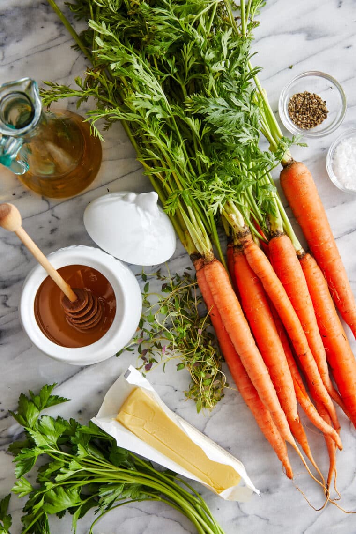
the yellow butter at (173, 441) aperture needed (centimetres): 2.6
range the fresh carrot at (246, 347) to the fresh thyme sprig at (180, 336) (centimetres): 5.7
larger object (the butter wrapper at (155, 454) vs the fresh thyme sprig at (180, 336)): butter wrapper
the orange carrot at (269, 345) max extent (centimetres): 21.3
